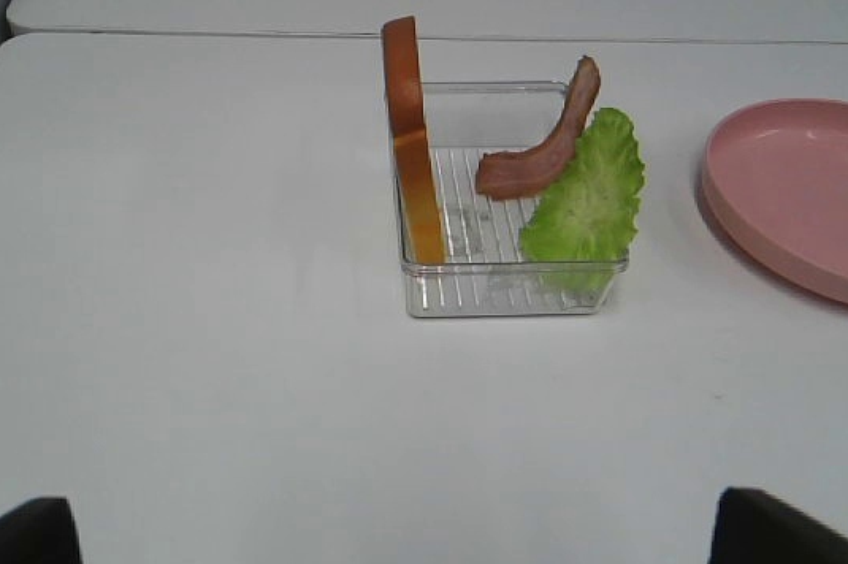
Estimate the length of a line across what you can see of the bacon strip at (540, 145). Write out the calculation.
Physical span ≈ 10.1 cm
Edge pixels: (490, 196), (600, 86)
Span in pixels = √((600 − 490)² + (196 − 86)²) = 156 px
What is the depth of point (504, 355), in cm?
46.5
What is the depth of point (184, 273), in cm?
49.7
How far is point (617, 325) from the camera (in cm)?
48.5
